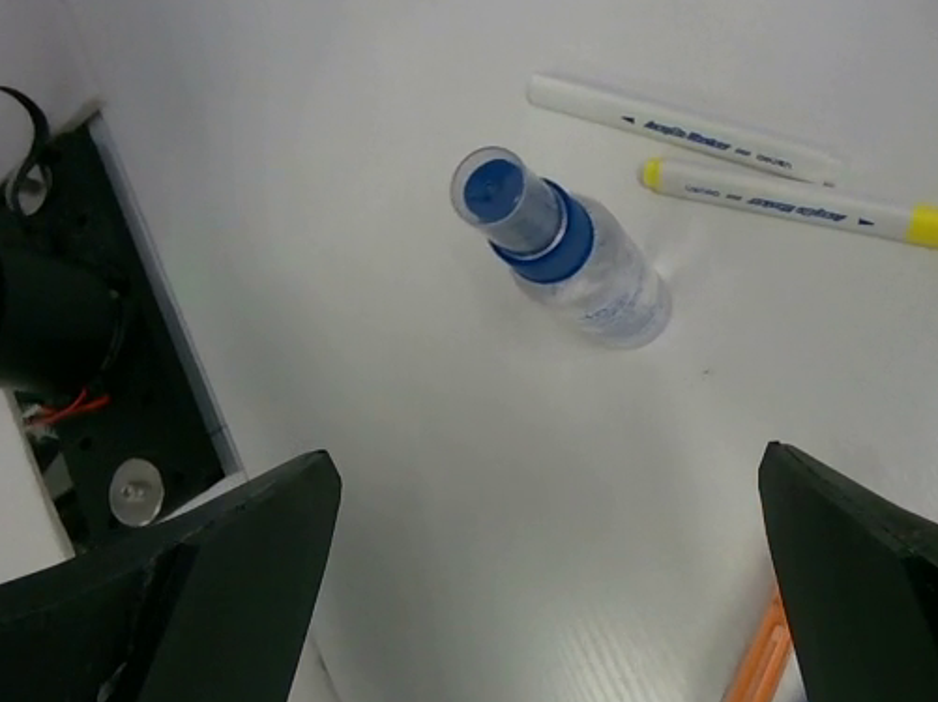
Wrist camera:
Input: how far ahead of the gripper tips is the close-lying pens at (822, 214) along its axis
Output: 12.0 centimeters
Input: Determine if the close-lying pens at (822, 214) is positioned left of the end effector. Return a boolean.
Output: False
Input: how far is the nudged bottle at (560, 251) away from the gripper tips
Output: 5.2 centimeters
